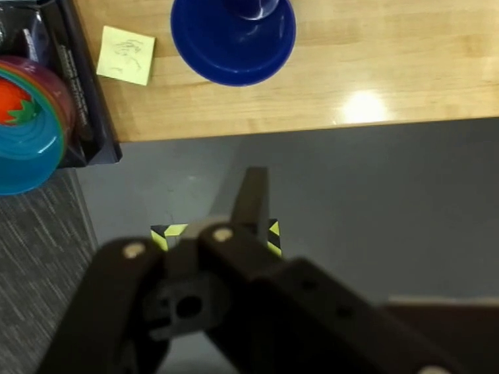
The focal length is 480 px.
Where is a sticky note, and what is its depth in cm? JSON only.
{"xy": [125, 58], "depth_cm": 49.5}
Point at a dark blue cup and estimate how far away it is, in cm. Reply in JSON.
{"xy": [233, 22], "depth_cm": 46.3}
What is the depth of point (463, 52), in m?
0.513
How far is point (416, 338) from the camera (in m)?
0.075
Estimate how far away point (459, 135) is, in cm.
164.7
